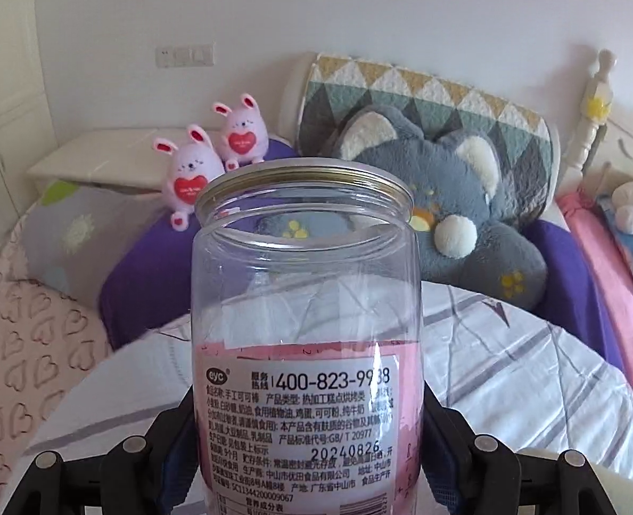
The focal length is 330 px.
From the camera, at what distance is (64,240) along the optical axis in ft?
2.356

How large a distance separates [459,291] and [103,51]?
61.03 inches

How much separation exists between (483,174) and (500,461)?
2.384 feet

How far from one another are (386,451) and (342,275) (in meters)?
0.042

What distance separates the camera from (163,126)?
3.798 feet

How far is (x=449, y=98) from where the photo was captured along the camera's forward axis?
722 millimetres

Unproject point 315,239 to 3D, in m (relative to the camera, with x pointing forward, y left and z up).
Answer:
(0.077, 0.000, 0.004)

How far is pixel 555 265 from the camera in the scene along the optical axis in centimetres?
57.1

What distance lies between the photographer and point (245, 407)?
0.064 meters

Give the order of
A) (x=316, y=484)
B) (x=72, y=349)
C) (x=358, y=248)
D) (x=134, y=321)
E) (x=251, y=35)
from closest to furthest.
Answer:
(x=316, y=484), (x=358, y=248), (x=134, y=321), (x=72, y=349), (x=251, y=35)

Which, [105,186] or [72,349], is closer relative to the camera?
[72,349]

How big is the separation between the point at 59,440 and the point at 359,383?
20.5cm

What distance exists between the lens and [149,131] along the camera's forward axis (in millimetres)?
1155

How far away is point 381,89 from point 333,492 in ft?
2.770

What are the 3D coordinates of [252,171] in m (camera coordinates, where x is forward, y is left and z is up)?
(0.081, 0.016, 0.022)

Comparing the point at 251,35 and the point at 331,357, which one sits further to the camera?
the point at 251,35

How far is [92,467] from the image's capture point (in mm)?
57

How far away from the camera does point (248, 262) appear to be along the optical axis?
7.6cm

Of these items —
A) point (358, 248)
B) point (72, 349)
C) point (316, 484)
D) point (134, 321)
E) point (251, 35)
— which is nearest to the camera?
point (316, 484)

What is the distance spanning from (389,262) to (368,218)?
0.039 feet

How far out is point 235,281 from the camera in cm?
7.6

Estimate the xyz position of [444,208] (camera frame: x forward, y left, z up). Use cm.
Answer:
(65.4, -27.0, 10.7)

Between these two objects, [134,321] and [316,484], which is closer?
[316,484]
